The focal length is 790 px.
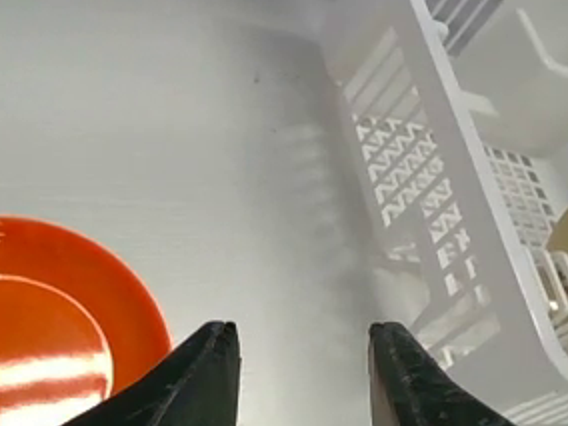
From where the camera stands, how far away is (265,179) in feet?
1.885

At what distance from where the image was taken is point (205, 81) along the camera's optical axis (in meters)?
0.602

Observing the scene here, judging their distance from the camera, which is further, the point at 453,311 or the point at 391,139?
the point at 391,139

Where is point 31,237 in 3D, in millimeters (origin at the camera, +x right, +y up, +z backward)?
(-125, -12, -397)

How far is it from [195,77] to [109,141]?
0.350 ft

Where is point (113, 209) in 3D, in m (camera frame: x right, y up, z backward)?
(-0.105, 0.002, -0.492)

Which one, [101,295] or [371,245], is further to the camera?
[371,245]

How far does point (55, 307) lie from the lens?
0.404 metres

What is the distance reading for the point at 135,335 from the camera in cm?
40.4

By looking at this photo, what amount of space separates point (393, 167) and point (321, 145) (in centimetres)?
6.1

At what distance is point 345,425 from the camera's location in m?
0.485

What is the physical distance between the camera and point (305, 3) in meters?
0.734

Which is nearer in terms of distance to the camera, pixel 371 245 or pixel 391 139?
pixel 371 245

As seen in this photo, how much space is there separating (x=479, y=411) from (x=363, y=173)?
531 mm

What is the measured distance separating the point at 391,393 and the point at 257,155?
48.5 cm

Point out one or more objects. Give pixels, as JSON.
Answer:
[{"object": "rack", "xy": [487, 141]}]

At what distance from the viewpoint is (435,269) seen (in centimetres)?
51.5

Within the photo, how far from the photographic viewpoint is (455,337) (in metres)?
0.490
